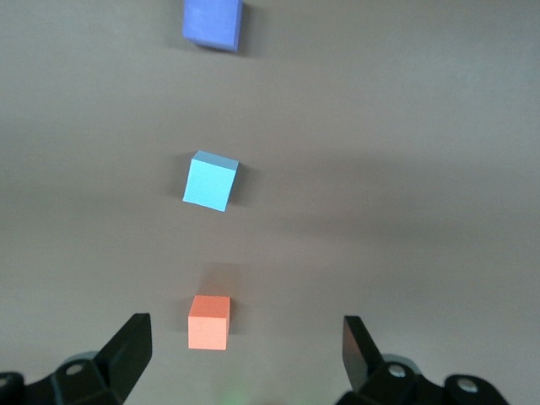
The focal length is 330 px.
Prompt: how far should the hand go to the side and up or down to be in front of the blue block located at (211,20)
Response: left: 2 inches and up: 10 inches

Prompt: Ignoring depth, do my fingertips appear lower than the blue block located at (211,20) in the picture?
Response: yes

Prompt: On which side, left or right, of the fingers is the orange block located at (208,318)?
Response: left

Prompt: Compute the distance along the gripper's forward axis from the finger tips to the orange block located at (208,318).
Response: around 13 inches

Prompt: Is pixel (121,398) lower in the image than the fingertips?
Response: yes

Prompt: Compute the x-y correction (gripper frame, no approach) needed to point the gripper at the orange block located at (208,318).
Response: left: 3 inches and down: 6 inches

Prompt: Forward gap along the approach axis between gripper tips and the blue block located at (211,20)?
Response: around 9 inches

